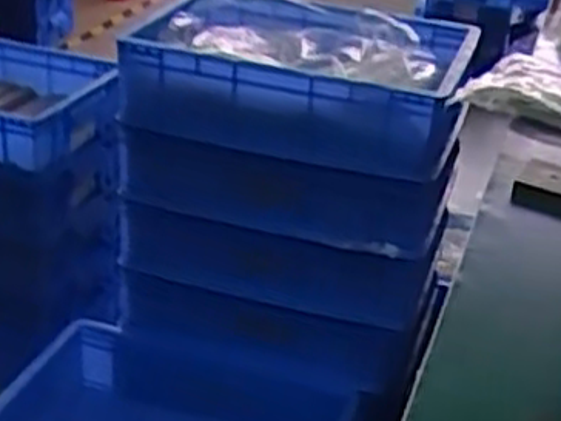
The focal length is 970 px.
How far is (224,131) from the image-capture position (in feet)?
3.878

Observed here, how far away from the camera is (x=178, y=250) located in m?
1.268

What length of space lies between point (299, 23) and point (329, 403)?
0.539 meters

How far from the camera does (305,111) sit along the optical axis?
114.3cm

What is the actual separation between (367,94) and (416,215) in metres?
0.159

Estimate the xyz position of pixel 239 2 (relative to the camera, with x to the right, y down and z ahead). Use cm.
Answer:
(-6.0, -30.6, 143.2)

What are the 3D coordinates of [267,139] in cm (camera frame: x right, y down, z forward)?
(-1.6, -8.5, 116.8)

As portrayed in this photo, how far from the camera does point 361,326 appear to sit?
1.232 metres

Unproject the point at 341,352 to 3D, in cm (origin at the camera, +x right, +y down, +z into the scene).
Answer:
(7.9, 18.4, 125.3)

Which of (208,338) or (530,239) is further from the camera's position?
(208,338)

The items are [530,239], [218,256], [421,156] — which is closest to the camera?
[530,239]

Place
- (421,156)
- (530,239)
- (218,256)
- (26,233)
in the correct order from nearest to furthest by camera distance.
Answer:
(530,239), (421,156), (218,256), (26,233)

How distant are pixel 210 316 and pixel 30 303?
41.2 centimetres

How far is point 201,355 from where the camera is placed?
1299mm

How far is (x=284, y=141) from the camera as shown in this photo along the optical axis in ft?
3.811

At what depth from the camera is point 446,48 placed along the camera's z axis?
1.319 m

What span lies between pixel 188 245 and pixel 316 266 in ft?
0.565

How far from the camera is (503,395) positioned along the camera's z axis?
567 millimetres

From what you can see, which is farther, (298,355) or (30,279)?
(30,279)

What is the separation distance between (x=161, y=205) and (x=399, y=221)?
1.009 feet

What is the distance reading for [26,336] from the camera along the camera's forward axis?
156.3 cm

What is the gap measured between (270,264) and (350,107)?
23.6 cm
